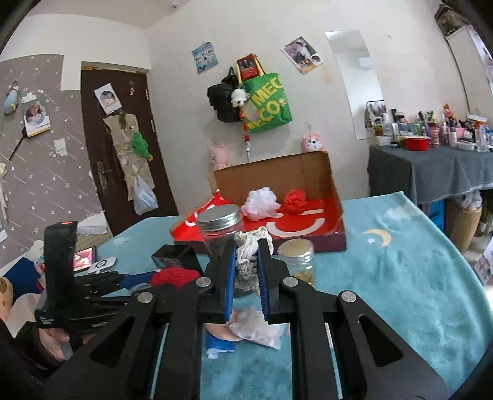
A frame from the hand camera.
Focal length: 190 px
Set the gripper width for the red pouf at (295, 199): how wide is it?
60 millimetres.
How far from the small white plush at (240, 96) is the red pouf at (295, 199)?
952 millimetres.
